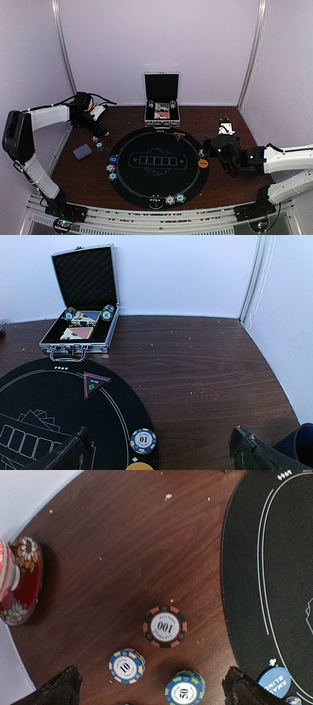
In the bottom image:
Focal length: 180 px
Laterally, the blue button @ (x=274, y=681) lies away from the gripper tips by 15 centimetres right.
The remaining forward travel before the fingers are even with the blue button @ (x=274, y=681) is 3 centimetres.
